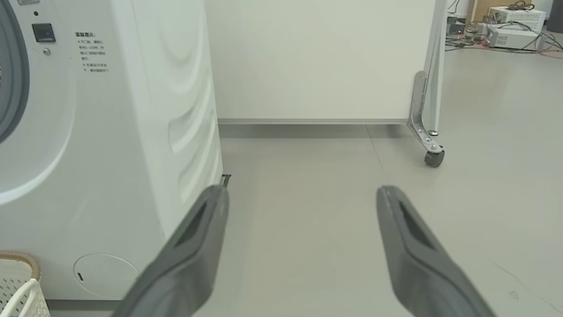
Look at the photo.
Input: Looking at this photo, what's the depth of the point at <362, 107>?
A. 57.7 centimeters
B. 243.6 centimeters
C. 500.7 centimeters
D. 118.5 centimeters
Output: D
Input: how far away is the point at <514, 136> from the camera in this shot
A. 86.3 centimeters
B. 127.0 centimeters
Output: B
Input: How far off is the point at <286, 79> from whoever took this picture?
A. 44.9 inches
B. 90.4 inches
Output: A
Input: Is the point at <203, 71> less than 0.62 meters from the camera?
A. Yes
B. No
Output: B
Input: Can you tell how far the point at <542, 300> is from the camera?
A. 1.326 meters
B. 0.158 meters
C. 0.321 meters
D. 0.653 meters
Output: D
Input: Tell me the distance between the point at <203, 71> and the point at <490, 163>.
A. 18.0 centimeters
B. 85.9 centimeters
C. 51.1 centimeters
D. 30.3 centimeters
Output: B
